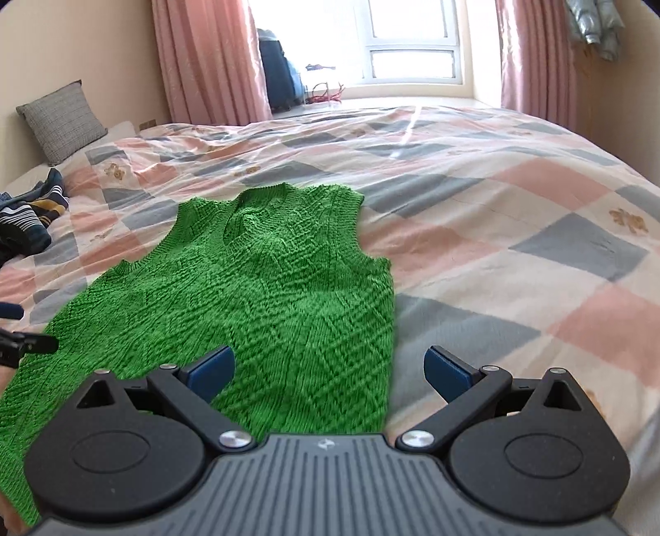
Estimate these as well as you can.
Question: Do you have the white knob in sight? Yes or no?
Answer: No.

